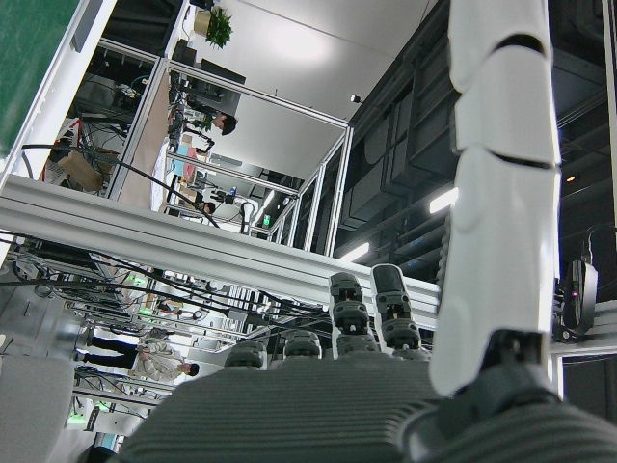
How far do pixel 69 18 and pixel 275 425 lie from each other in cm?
47.5

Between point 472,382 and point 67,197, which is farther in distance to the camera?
point 67,197

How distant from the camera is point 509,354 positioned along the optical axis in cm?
11.7

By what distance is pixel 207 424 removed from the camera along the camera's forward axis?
129 mm

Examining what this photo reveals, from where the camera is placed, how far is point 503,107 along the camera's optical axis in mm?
139

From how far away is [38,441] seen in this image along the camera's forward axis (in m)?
1.585

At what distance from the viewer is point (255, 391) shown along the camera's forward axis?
5.74 inches

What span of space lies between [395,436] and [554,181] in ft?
0.282

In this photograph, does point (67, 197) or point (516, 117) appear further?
point (67, 197)

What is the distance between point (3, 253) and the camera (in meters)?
1.066

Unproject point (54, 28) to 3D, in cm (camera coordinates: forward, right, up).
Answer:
(41.4, -23.8, 19.2)

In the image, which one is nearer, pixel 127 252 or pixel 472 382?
pixel 472 382

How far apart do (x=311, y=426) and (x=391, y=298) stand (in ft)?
0.465

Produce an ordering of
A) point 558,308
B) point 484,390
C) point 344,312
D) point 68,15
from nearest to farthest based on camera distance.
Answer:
point 484,390 < point 344,312 < point 68,15 < point 558,308

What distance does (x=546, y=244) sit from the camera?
12.4cm

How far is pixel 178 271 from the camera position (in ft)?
1.768

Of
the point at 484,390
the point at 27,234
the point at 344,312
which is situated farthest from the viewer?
the point at 27,234

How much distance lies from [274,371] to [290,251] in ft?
1.360

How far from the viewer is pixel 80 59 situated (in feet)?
3.963

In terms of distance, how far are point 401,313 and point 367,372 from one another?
0.330 ft

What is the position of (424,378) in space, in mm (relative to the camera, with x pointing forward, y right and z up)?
(153, 39, -49)

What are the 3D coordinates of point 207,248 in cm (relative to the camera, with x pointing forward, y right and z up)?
(54.6, -12.5, -1.7)

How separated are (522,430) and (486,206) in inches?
2.35
